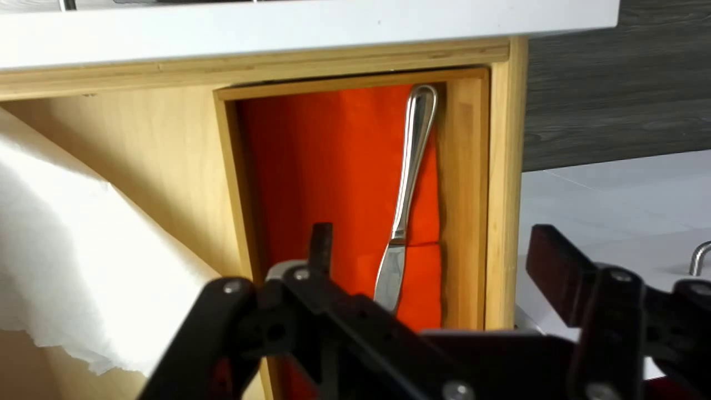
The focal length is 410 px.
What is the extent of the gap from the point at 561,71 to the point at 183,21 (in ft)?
3.86

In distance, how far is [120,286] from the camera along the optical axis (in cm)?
29.1

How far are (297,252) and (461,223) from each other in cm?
12.4

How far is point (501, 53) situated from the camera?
0.719 feet

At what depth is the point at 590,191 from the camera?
94.8 centimetres

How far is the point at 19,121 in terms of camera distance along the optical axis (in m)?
0.25

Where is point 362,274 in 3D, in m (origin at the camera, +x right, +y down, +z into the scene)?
(0.003, 0.058, 0.320)

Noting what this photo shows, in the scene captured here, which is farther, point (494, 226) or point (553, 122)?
point (553, 122)

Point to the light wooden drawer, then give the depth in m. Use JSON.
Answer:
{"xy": [506, 183], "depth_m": 0.242}

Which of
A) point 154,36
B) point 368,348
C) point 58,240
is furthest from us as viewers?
point 58,240

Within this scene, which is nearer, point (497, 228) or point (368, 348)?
point (368, 348)

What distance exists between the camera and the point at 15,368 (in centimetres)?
30.8

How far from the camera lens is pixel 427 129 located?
29.3 centimetres

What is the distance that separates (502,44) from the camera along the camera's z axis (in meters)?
0.22

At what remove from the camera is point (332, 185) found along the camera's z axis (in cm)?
29.8

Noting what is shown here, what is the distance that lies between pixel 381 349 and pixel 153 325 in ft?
0.92

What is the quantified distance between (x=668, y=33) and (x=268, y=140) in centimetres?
135.5

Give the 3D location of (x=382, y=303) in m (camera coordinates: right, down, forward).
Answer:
(0.020, 0.083, 0.327)

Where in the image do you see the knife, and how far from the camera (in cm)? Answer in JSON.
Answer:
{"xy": [411, 161], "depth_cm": 29.9}
